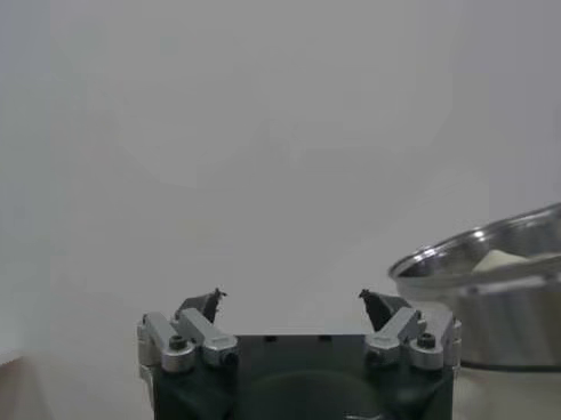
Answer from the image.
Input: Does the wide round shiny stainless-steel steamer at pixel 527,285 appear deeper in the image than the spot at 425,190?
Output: nope
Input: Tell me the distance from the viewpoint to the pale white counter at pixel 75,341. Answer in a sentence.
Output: From where the picture was taken, the pale white counter at pixel 75,341 is about 62.1 cm away.
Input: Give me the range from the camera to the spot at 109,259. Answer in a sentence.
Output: In camera coordinates, the spot at 109,259 has a depth of 61.7 cm.
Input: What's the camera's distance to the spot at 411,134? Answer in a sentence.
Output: The z-distance from the camera to the spot at 411,134 is 59.4 cm.
